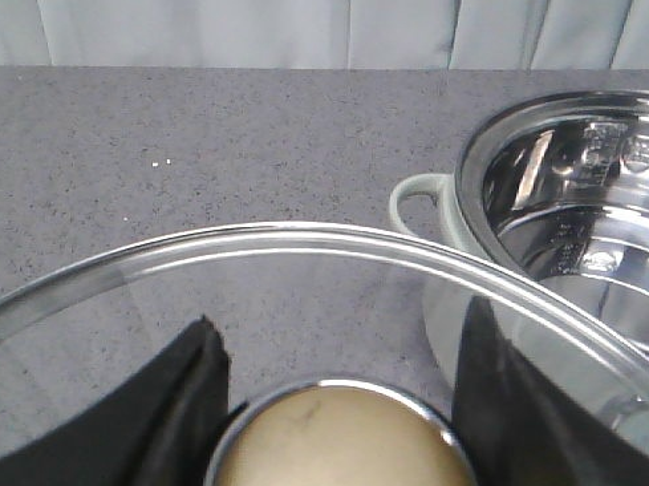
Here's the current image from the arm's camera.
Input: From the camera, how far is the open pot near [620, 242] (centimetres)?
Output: Its depth is about 45 centimeters.
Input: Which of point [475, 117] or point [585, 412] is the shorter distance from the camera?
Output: Point [585, 412] is in front.
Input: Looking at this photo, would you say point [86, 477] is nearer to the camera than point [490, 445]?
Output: yes
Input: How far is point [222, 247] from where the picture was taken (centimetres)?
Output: I'd say 19 centimeters.
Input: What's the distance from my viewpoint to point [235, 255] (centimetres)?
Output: Its depth is about 19 centimeters.
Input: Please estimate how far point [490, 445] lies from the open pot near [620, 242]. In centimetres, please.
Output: Around 39 centimeters.
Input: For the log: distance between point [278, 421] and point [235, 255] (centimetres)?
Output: The distance is about 10 centimeters.
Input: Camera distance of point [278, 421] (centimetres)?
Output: I'd say 10 centimeters.
